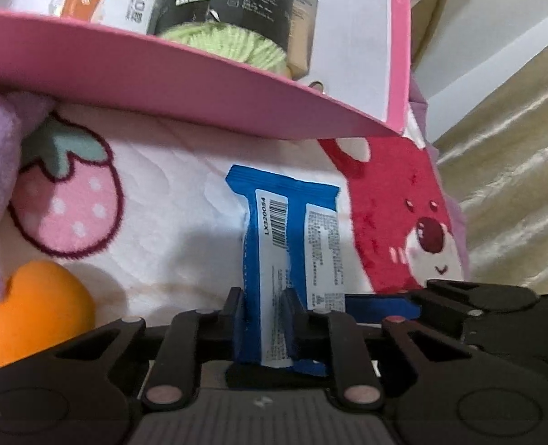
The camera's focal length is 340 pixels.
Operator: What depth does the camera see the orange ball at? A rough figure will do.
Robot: approximately 0.10 m
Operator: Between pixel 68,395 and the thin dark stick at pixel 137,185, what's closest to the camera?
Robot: There isn't a thin dark stick in this view.
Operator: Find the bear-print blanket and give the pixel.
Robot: 176,229
